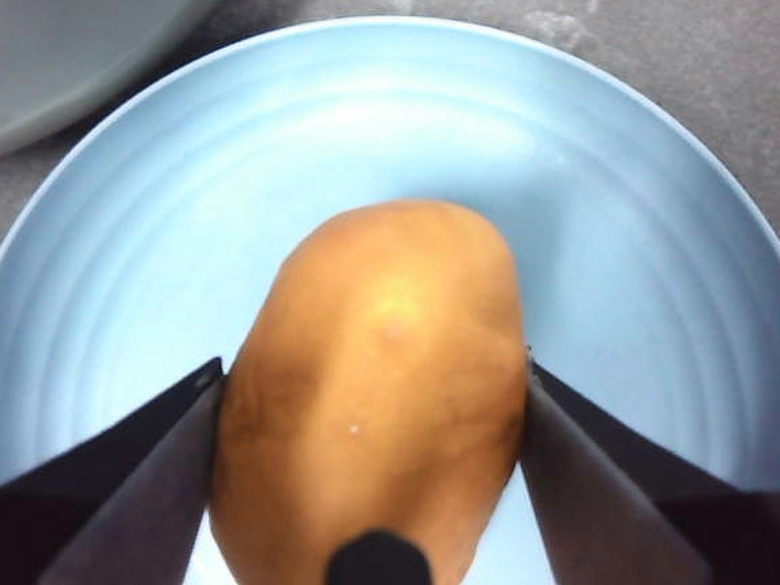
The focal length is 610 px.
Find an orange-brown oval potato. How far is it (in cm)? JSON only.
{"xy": [375, 397], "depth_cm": 9.6}
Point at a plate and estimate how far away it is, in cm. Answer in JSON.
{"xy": [132, 270], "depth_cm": 16.9}
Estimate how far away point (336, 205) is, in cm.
17.0
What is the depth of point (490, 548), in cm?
15.4
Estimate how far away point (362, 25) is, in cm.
15.6
